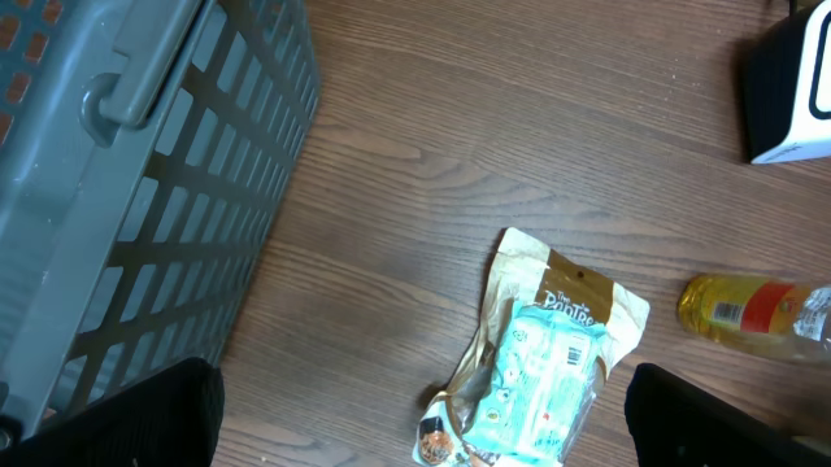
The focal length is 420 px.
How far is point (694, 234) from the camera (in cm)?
39.8
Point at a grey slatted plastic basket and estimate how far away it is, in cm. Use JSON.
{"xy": [160, 90], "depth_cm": 14.0}
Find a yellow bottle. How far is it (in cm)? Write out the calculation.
Pixel: (760, 313)
Opposite edges: (752, 353), (759, 278)
Apparent size = √((759 − 752)² + (353 − 278)²) = 75 px
True size ≈ 6.0 cm
Distance from the camera = focal length × true size ÷ apparent size = 420 × 6.0 ÷ 75 = 33.6 cm
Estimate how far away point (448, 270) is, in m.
0.39
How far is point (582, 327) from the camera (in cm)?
34.8
